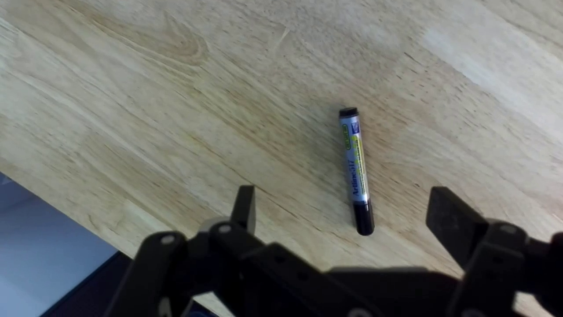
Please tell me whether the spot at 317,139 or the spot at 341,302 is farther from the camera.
the spot at 317,139

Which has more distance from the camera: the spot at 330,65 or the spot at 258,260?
the spot at 330,65

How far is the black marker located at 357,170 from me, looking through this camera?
30.1 cm

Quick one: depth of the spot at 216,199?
35.5 cm

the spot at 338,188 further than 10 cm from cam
yes

